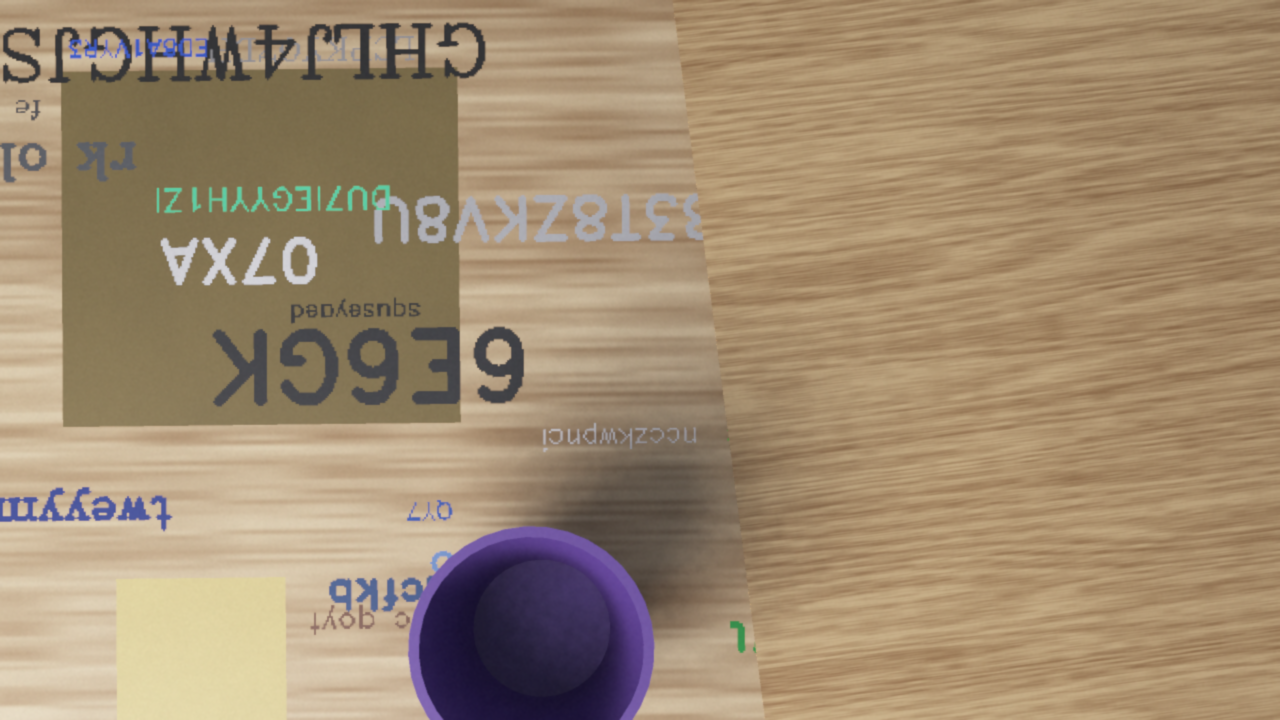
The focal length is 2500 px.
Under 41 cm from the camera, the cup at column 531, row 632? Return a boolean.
False
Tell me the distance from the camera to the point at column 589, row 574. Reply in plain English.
76.3 cm from the camera.
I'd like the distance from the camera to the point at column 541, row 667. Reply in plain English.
Looks like 77.5 cm.
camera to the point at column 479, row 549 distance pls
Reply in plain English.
70.2 cm.
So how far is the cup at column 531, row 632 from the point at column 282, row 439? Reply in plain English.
9.9 cm or so.
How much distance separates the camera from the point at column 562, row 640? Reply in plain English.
Somewhere near 77.6 cm.
